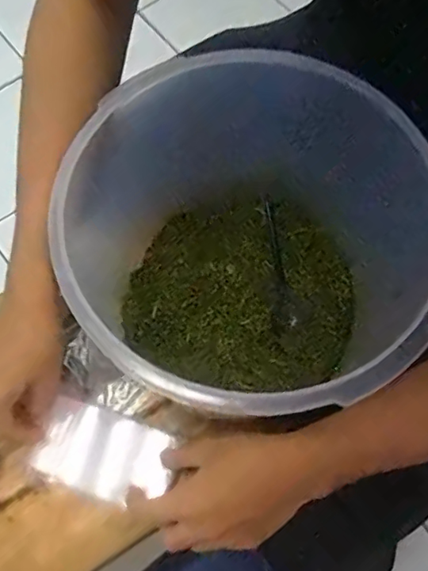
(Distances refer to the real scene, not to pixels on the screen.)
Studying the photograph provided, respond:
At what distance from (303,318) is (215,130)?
0.208 meters

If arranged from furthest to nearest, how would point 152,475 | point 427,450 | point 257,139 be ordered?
1. point 257,139
2. point 152,475
3. point 427,450

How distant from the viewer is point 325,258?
1.786ft

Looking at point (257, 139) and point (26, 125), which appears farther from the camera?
point (257, 139)

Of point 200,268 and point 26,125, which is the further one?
point 200,268

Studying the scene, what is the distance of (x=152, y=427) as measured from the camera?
0.522 m

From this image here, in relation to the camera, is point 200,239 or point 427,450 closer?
point 427,450

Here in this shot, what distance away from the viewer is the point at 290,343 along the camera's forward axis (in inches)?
20.90

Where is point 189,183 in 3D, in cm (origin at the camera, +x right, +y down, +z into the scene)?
(-2.5, -10.5, 56.3)

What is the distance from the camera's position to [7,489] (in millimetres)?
510

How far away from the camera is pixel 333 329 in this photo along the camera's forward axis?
52.3 centimetres

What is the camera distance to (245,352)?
0.535m

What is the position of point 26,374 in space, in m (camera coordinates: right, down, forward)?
(-0.150, 0.072, 0.434)

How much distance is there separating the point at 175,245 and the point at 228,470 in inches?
9.26

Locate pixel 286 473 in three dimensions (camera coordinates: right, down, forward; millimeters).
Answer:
(55, 142, 412)

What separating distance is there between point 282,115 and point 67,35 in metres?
0.224

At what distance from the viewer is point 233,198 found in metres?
0.565

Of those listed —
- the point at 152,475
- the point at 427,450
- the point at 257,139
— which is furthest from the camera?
the point at 257,139

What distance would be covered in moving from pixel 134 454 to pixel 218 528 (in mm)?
116

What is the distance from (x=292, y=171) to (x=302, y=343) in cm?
17.5

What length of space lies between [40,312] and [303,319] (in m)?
0.248

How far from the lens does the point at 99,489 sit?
19.34 inches

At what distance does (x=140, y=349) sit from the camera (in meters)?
0.536
